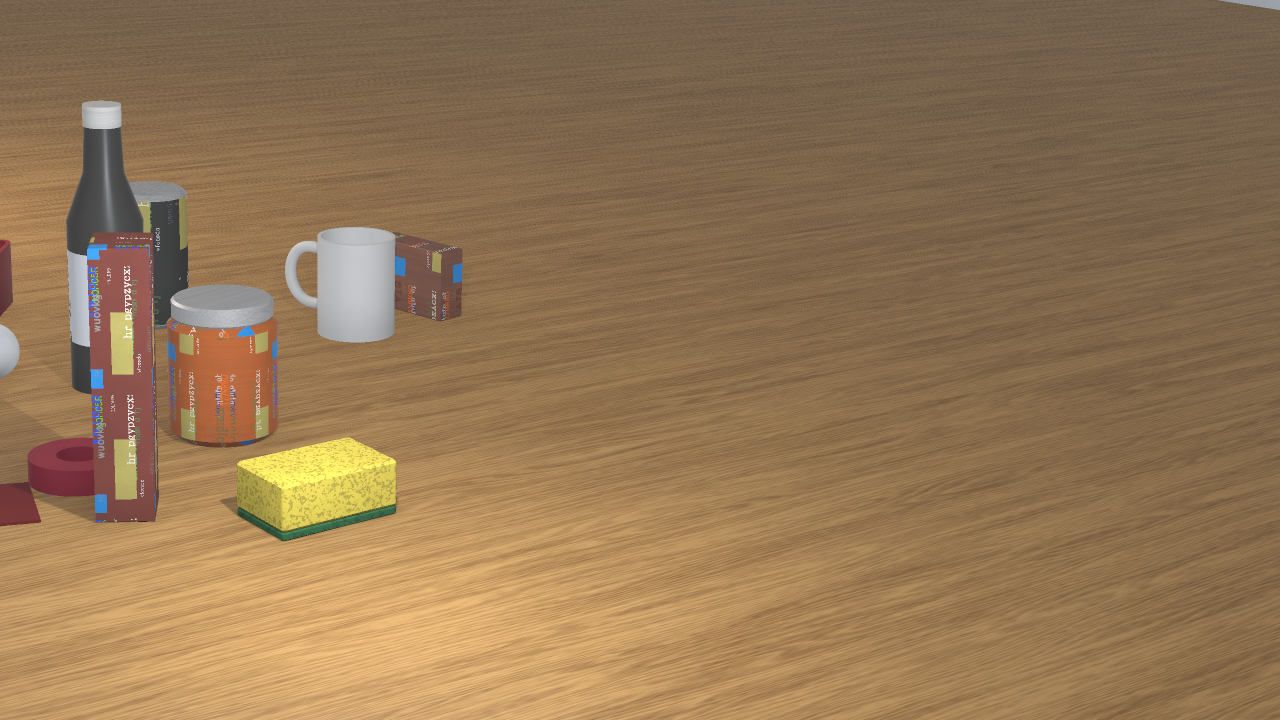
If you measured from the camera, would the jar at (222,365) or the mug at (350,283) be closer?
=> the jar
If you measured from the camera, would pixel (77,193) or the box at (123,376) be closer?
=> the box at (123,376)
If you measured from the camera, would pixel (1202,237) or pixel (360,297) be closer?
=> pixel (360,297)
If you measured from the camera, would pixel (140,397) or pixel (10,300) be closer?
=> pixel (140,397)
If you measured from the camera, would pixel (197,20) or pixel (1039,532) be closer?
=> pixel (1039,532)
